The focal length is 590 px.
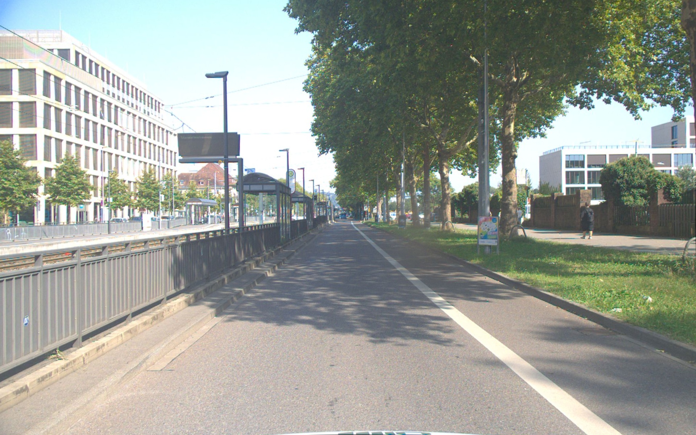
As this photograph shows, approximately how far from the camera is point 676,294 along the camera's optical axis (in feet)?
30.7

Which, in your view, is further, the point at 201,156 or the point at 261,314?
the point at 201,156

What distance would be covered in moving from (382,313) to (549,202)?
38.3 metres

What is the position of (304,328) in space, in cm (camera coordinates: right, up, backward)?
(-66, -147, -792)

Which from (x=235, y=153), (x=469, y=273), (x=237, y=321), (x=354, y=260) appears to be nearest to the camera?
(x=237, y=321)

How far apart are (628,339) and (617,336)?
0.54 ft

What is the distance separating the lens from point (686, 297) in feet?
30.2

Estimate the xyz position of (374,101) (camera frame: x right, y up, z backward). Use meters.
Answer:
(1.23, 6.37, -34.69)

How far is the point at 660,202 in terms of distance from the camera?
93.9 feet

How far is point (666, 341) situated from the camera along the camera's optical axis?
6.72 metres

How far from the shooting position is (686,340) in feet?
21.1

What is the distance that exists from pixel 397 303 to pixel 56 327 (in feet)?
18.9

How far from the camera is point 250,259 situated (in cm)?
1666

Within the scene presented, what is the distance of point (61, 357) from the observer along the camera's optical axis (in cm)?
532

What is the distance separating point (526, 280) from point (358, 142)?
145ft

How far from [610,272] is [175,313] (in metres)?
9.00

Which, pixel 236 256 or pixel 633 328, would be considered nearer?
pixel 633 328

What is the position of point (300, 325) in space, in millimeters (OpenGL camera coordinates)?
(-732, -1466, -8052)

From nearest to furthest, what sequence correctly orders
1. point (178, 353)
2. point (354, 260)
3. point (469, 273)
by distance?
1. point (178, 353)
2. point (469, 273)
3. point (354, 260)

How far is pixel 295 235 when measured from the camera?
3254 cm

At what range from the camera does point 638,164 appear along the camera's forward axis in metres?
32.3

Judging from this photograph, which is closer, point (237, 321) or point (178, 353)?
point (178, 353)

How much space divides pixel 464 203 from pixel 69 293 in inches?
2828
